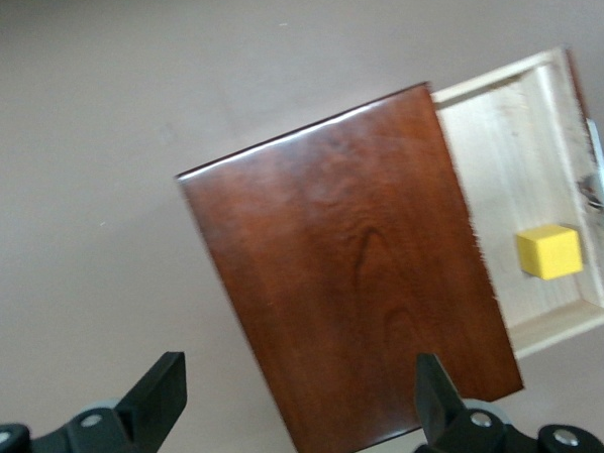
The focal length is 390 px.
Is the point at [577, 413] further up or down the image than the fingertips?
The point at [577, 413] is further down in the image.

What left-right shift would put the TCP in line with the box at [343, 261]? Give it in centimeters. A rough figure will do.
About 3 centimeters to the right.

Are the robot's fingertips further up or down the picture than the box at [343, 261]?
The robot's fingertips are further down in the picture.

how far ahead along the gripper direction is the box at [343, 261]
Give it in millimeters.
I'd say 227 millimeters.

